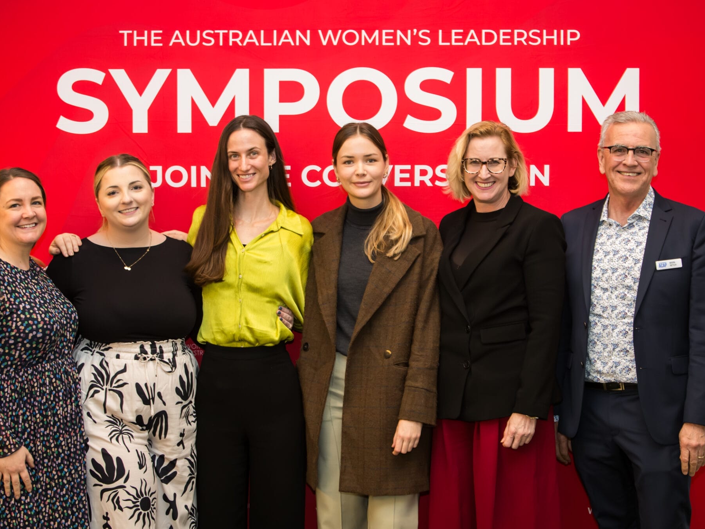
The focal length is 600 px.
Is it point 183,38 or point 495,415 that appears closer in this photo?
point 495,415

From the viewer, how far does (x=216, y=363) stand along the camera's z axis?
271 centimetres

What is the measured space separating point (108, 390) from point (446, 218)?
1.72 m

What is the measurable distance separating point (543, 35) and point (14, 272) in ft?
9.93

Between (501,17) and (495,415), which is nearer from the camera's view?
(495,415)

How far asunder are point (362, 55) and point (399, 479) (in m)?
2.35

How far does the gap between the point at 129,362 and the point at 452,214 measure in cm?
163

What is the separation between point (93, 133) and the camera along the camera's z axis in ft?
11.8

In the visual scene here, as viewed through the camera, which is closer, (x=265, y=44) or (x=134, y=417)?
(x=134, y=417)

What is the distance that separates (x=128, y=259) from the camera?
2780 mm

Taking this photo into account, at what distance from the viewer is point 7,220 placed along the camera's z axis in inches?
98.8

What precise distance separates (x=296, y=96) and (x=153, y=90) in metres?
0.86

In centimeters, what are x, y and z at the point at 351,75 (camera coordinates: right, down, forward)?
(0, -112, 355)

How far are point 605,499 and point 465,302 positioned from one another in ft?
3.61

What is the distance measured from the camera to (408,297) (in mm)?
2628

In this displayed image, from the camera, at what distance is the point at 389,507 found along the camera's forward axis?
264 cm

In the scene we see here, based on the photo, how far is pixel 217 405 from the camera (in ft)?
8.79

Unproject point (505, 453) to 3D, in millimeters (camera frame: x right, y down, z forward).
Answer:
(638, 788, 2511)

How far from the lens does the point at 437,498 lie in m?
2.60

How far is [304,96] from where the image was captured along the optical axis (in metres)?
3.56

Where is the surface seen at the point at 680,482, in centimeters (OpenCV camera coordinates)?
(136, 91, 252)
